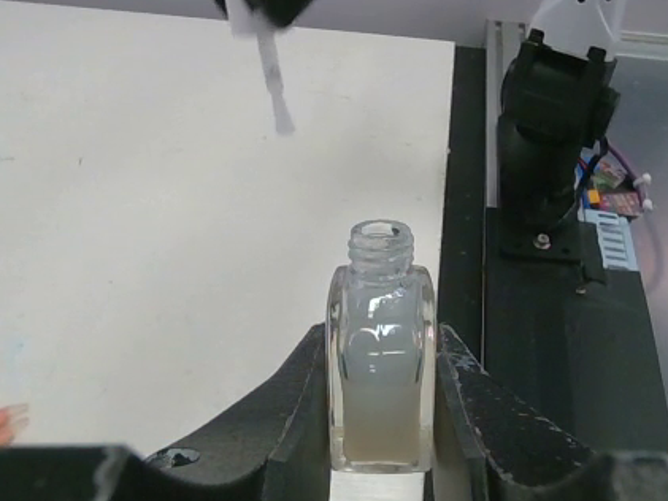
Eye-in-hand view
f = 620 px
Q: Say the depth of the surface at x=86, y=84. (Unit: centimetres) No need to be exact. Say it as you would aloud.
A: Sixty-nine centimetres
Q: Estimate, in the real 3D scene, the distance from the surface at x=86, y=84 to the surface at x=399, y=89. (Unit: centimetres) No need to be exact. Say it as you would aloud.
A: Thirty-three centimetres
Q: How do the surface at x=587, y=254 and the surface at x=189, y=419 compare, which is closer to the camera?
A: The surface at x=189, y=419
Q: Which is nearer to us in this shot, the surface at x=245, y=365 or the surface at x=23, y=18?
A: The surface at x=245, y=365
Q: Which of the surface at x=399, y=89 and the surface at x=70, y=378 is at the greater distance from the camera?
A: The surface at x=399, y=89
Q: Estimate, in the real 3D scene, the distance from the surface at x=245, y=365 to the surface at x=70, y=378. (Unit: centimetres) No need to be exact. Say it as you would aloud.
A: Twelve centimetres
